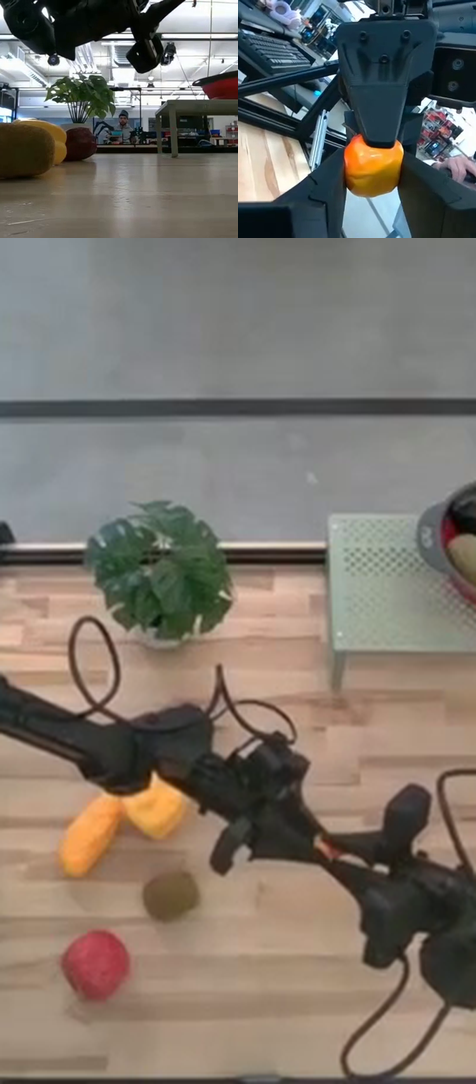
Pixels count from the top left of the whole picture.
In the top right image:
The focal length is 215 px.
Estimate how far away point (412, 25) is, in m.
0.120
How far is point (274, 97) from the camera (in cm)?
63.5
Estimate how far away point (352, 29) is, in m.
0.125
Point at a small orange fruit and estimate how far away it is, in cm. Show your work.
Position in the image: (373, 165)
Edges: (344, 163), (400, 171)
Size in the image = √((400 - 344)² + (171 - 163)²) = 57 px
Real size ≈ 2.4 cm
Depth = focal length · real size / size in the image = 215 · 2.4 / 57 = 9.1 cm
